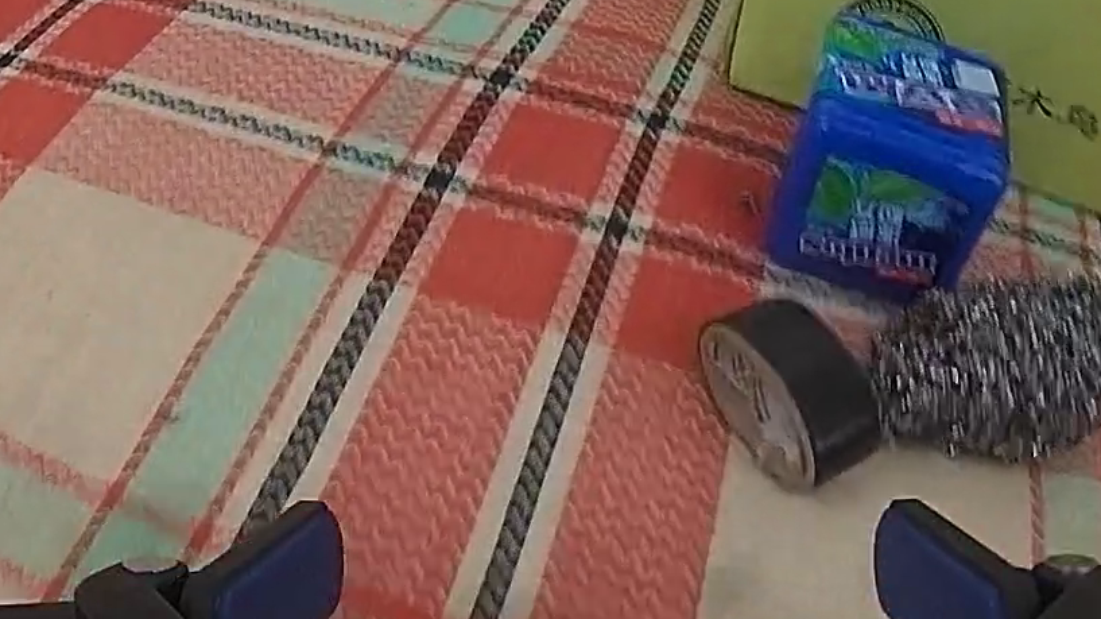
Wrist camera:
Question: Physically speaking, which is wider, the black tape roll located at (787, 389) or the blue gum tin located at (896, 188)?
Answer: the blue gum tin

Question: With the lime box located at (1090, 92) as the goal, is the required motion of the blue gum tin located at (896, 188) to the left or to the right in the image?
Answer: right

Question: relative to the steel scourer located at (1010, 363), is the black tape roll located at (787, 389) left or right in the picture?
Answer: left

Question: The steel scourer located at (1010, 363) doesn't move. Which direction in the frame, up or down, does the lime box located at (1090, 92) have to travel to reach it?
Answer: down

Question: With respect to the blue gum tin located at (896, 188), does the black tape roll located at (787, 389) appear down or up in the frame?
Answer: down

